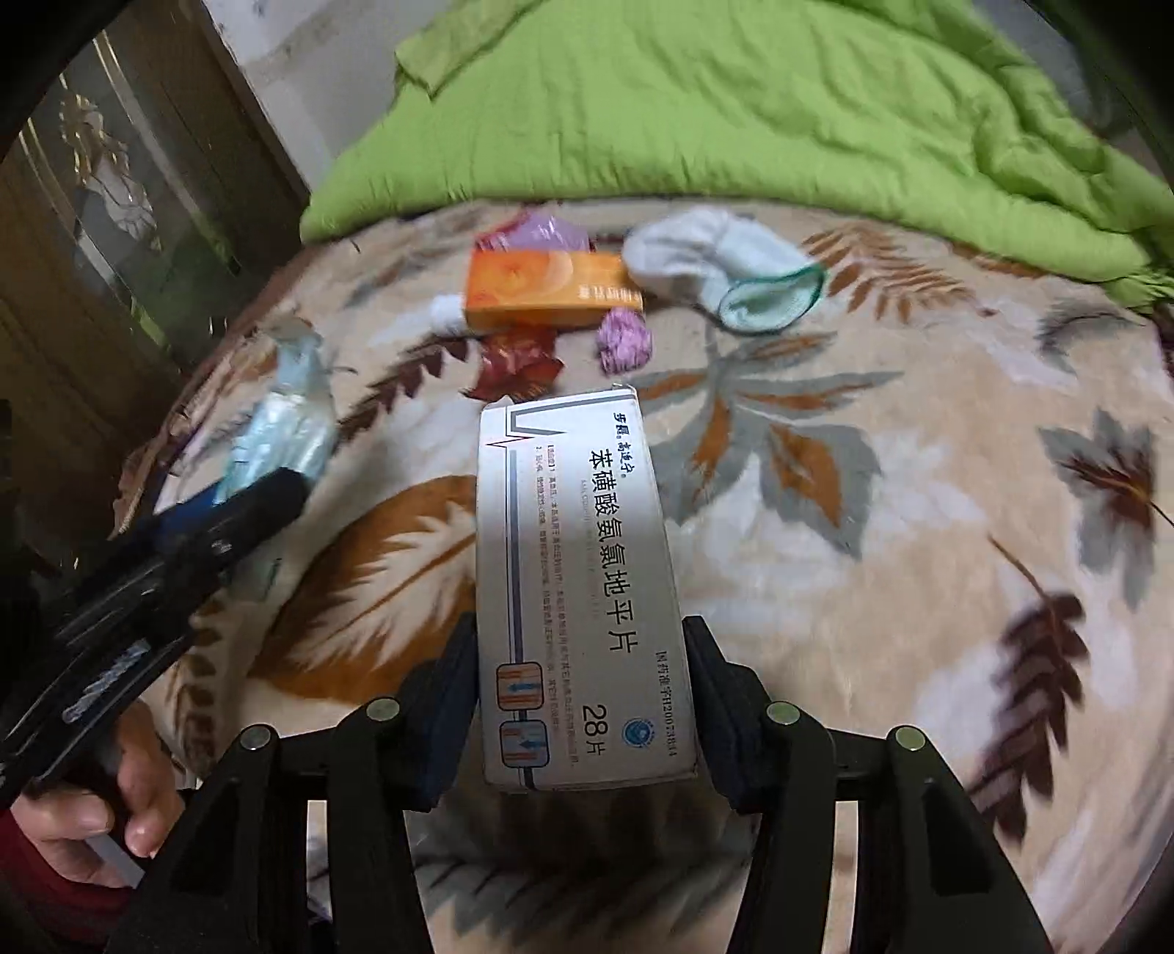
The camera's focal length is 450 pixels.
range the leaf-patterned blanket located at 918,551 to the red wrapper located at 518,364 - 20.2 cm
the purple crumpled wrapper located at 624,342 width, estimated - 2.9 cm
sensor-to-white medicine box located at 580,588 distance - 10.9 cm
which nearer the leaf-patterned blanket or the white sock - the leaf-patterned blanket
